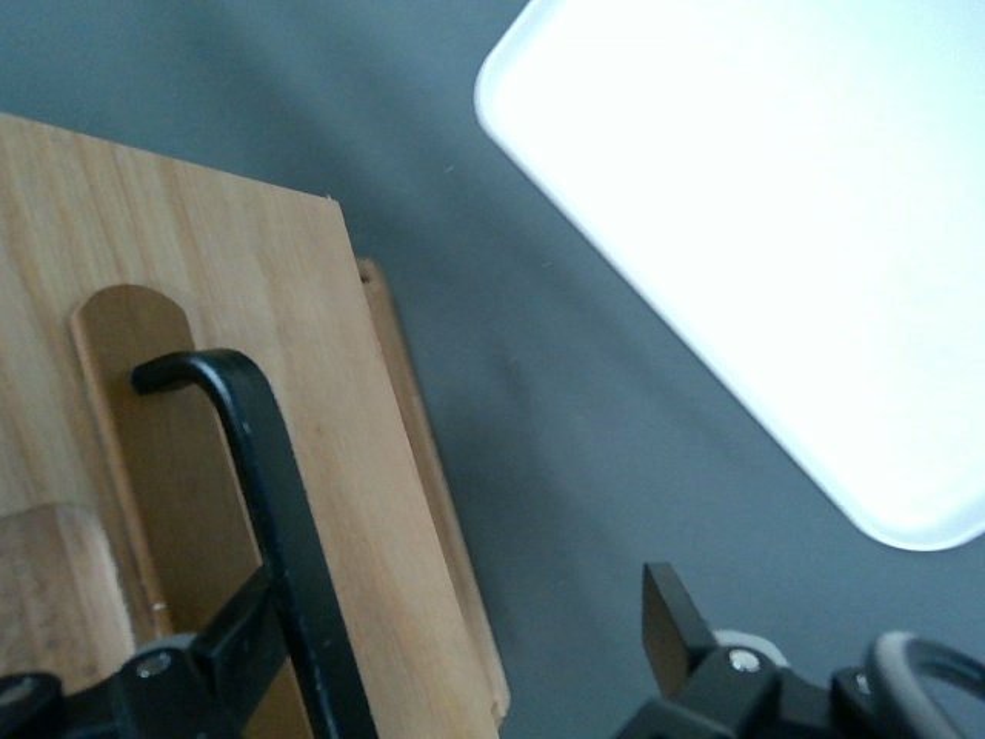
Using the gripper's own axes, the move from the fingertips to the handle seen at (285, 508) is 39 mm left, 24 mm up and 17 mm back.
According to the wrist camera, the raised wooden strip seen at (146, 462) sits relative to the claw's center line at 30 mm up.
Taken left-right from the claw, the raised wooden strip seen at (146, 462) is located 80 mm left.
